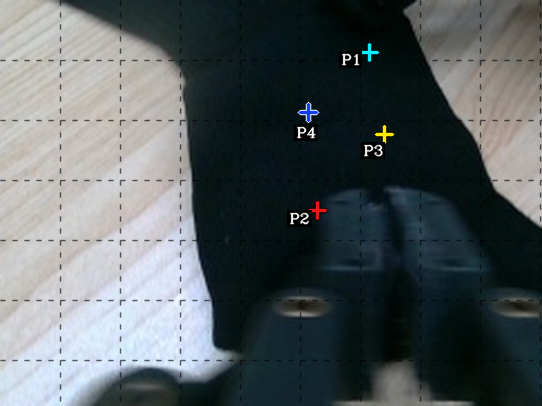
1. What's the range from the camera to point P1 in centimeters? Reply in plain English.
In this image, the depth of point P1 is roughly 16 cm.
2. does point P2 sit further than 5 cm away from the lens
Yes.
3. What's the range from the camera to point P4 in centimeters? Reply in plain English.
The depth at point P4 is 14 cm.
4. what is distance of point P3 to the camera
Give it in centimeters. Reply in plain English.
Point P3 lies at roughly 13 cm from the camera.
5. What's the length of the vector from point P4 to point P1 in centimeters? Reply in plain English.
The estimated distance from point P1 to point P4 is 4 cm.
